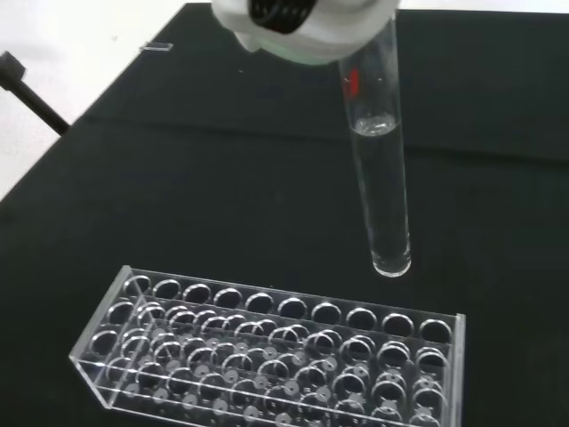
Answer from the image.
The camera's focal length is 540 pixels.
**Question:** What distance separates the spot at pixel column 227, row 324 from the camera? (in cm) Return JSON.
**Answer:** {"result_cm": 38.9}

**Question:** depth of the spot at pixel column 397, row 409
(in cm) Return JSON.
**Answer:** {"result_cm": 36.6}

**Question:** If I'm looking through this camera, how far away is the rack at pixel column 268, row 350? (in cm) Return JSON.
**Answer:** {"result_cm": 39.1}

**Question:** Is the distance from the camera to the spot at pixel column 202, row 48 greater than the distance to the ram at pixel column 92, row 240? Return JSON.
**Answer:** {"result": null}

